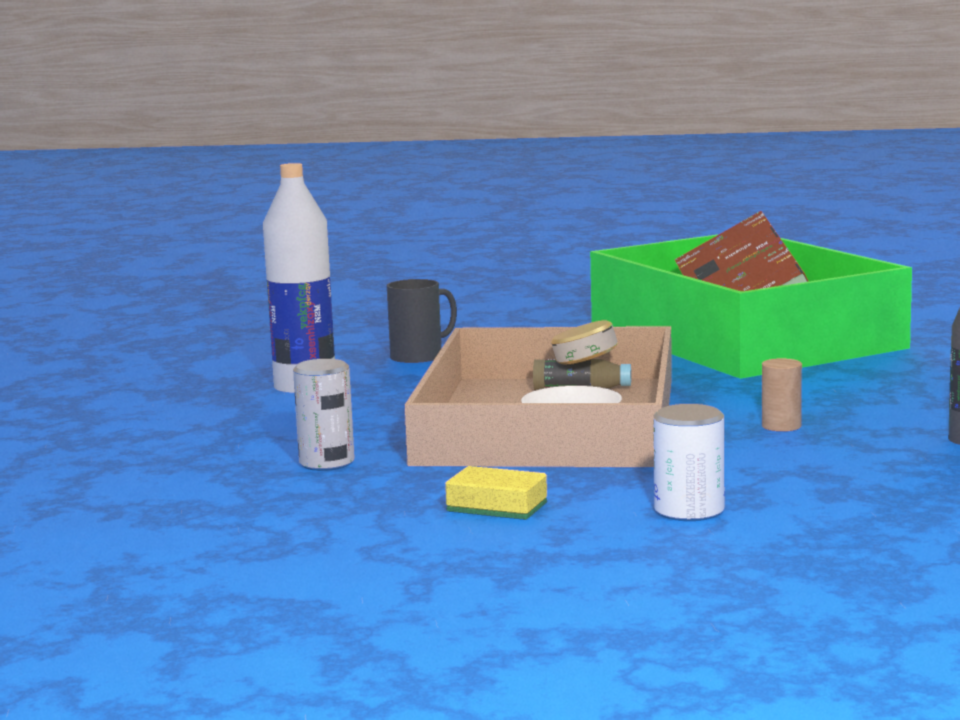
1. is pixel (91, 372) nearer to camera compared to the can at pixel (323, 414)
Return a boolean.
False
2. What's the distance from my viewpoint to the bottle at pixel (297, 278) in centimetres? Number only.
233
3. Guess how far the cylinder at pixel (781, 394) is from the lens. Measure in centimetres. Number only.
209
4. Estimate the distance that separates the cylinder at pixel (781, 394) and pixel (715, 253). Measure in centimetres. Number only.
54
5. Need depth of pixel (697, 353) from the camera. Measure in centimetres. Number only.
244
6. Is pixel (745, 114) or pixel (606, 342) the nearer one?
pixel (606, 342)
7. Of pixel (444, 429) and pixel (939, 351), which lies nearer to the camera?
pixel (444, 429)
